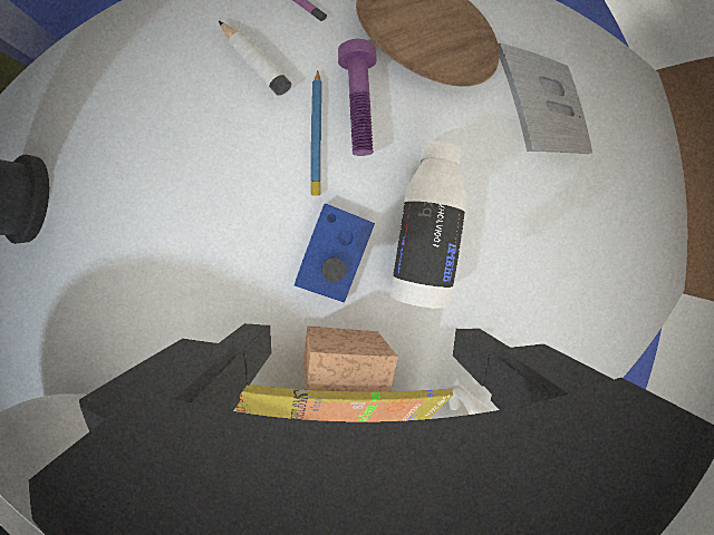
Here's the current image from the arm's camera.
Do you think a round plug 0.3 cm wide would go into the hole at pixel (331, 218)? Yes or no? yes
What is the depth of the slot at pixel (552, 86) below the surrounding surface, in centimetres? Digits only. 0.5
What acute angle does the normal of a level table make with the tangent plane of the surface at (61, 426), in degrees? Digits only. 10
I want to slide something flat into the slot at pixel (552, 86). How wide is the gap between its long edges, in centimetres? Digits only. 2.2
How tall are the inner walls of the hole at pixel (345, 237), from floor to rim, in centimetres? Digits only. 0.3
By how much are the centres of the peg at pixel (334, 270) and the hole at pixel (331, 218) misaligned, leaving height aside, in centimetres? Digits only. 3.7
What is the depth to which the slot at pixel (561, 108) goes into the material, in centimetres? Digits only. 0.5
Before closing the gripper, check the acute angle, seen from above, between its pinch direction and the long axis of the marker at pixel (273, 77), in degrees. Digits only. 49
